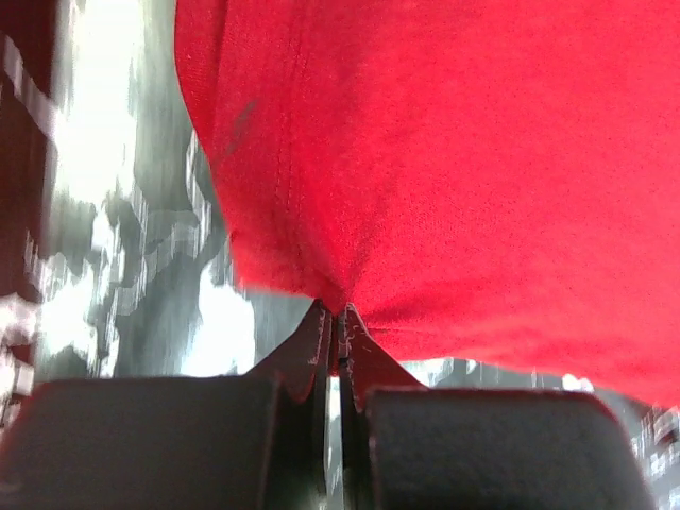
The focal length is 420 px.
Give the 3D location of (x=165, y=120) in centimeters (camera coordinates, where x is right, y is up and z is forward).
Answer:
(-5.2, 4.1, 12.1)

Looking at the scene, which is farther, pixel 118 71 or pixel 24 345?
pixel 24 345

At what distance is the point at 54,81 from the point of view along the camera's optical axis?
0.110 meters

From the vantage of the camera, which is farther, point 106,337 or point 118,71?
point 106,337

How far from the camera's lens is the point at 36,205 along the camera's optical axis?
128 mm

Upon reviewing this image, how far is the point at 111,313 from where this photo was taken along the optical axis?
15.6 centimetres

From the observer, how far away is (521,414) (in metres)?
0.032

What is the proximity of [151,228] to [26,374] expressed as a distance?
3.43 inches

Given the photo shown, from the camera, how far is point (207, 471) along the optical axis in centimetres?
3.9

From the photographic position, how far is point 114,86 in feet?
0.374

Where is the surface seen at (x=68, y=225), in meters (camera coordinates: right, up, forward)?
(-0.089, 0.011, 0.134)

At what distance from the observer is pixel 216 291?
0.160 metres

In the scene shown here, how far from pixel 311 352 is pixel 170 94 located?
84mm

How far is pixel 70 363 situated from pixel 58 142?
9.4cm

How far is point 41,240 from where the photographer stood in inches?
5.29

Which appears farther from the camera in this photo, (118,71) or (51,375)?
(51,375)

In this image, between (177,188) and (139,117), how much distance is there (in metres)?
0.024
